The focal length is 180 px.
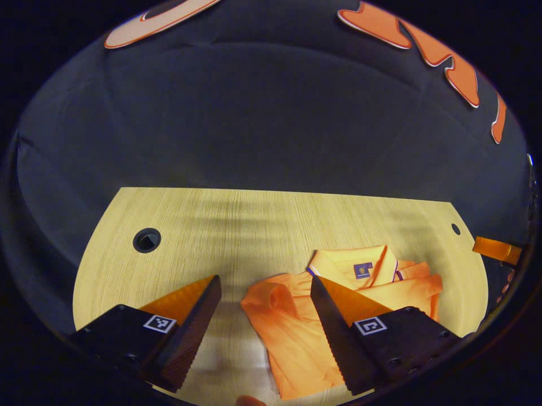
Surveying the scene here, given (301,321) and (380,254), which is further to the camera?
(380,254)

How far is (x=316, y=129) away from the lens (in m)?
0.25

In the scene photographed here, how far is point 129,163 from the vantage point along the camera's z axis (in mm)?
283

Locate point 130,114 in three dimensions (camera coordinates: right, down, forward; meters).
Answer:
(-0.232, -0.170, 0.195)

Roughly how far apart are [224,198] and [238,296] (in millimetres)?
216

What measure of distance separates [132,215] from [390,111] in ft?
1.72

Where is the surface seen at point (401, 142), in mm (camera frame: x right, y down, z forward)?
(246, -131, 257)

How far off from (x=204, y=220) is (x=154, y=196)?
0.15m

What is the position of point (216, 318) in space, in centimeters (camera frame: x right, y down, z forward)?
(-7.3, 17.9, 18.9)

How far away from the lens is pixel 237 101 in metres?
0.21

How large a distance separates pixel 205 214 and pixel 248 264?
5.32 inches

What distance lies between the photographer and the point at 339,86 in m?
0.19

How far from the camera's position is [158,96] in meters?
0.18

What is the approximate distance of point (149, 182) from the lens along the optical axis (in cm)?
33.6

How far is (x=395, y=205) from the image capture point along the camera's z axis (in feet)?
1.32

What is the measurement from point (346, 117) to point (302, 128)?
7.4cm

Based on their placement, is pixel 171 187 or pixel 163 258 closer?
pixel 163 258

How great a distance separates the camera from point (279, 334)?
17.7 cm

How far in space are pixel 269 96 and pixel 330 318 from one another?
0.28 meters

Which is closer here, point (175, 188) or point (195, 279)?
point (195, 279)

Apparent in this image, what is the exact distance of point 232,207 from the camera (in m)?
0.34
